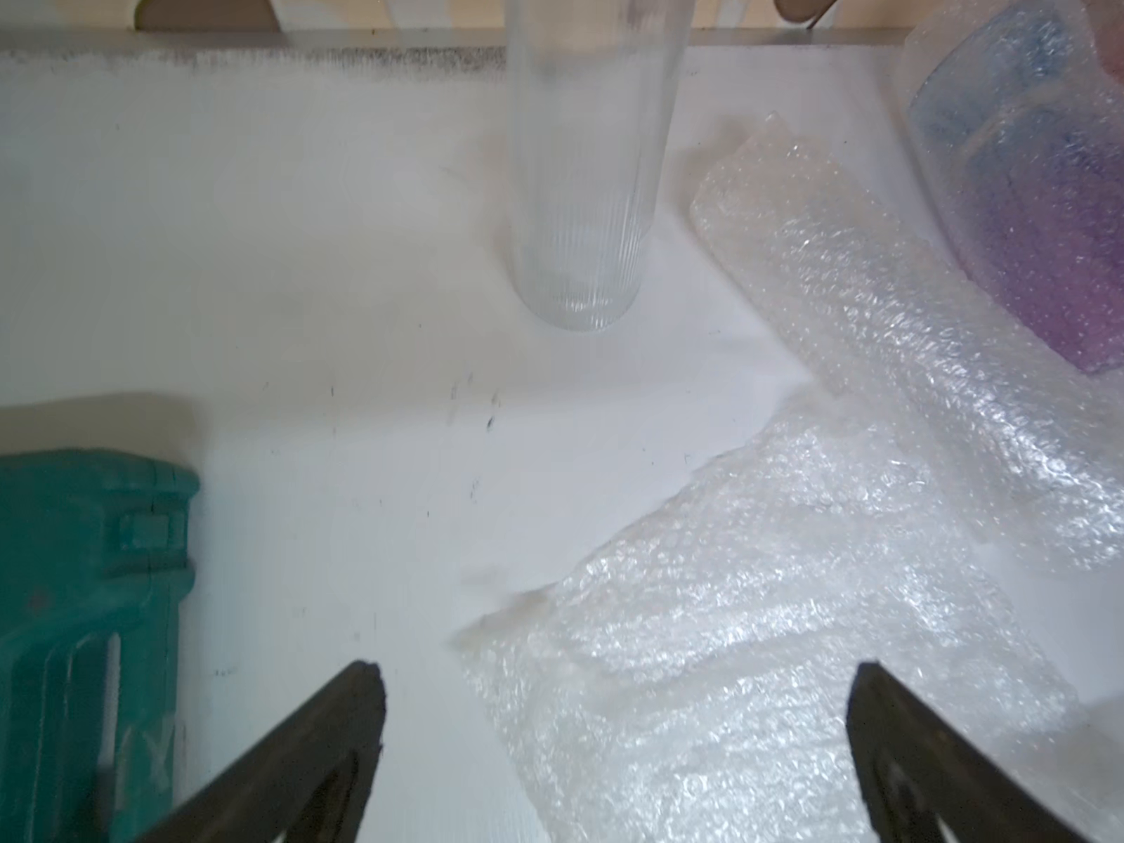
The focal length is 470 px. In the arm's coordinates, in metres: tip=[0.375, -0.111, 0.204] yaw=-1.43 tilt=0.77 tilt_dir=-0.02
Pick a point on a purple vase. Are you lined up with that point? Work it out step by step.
Purple vase: pixel (1083, 226)
Going straight down, the gripper lands at: (566, 611)
Error right in the picture ≈ 0.334 m
Error up in the picture ≈ 0.225 m
Picture right, in the arm's axes = (cos(yaw), sin(yaw)) = (cos(-1.43), sin(-1.43)) = (0.140, -0.990)
Picture up, in the arm's axes = (-sin(yaw), cos(yaw)) = (0.990, 0.140)
Move = error right × picture right + error up × picture up = 0.334 × (0.140, -0.990) + 0.225 × (0.990, 0.140) = (0.270, -0.299) m
Target = tip + move = (0.375, -0.111) + (0.270, -0.299) = (0.645, -0.410) m
Length of the move = √(0.270² + (-0.299)²) = 0.403 m
Lined up (within 0.02 m)? 0.403 ≥ 0.02, so no
